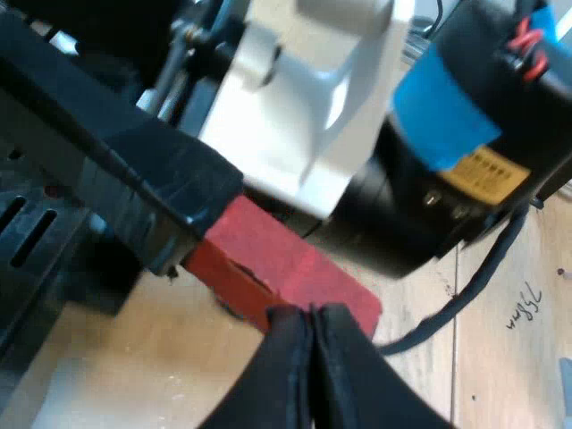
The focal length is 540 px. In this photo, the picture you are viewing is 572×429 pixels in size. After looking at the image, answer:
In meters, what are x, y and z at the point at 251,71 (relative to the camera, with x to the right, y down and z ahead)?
(-0.014, -0.052, 0.179)

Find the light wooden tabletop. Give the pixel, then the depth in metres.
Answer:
(500, 340), 0.432 metres

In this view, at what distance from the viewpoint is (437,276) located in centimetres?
44.6

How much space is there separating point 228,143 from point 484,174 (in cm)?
8.8

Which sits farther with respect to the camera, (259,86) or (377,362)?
(259,86)

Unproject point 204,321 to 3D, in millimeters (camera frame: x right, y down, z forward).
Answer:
(-54, 57, 331)

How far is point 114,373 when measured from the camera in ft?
0.95

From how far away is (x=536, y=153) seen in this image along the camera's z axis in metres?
0.18

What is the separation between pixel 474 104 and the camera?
17.3 cm

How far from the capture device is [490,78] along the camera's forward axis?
168 millimetres

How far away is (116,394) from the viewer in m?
0.28

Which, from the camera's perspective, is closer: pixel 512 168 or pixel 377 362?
pixel 377 362

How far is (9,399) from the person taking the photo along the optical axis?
0.23 m

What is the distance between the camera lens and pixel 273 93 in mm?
185

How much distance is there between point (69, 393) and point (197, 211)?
19.7 centimetres

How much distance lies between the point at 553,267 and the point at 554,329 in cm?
6.9

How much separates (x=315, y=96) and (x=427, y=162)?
0.05 metres

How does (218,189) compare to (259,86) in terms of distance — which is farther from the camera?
(259,86)
